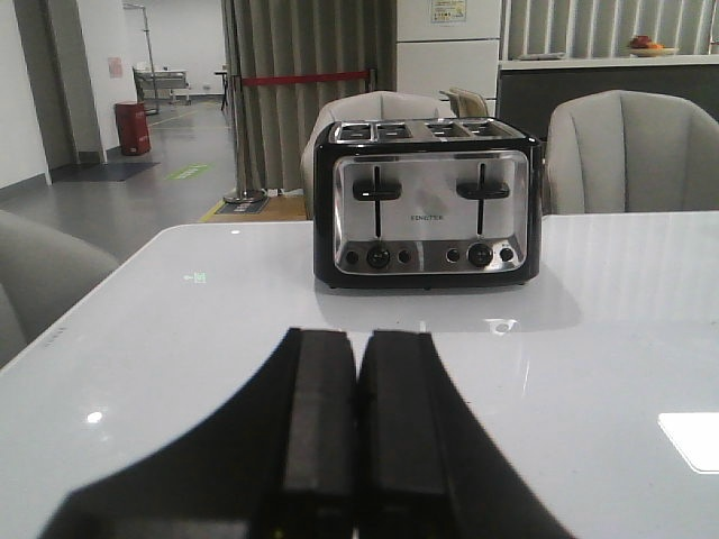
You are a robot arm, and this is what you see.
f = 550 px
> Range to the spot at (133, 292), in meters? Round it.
0.68 m
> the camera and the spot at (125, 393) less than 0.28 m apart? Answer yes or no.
no
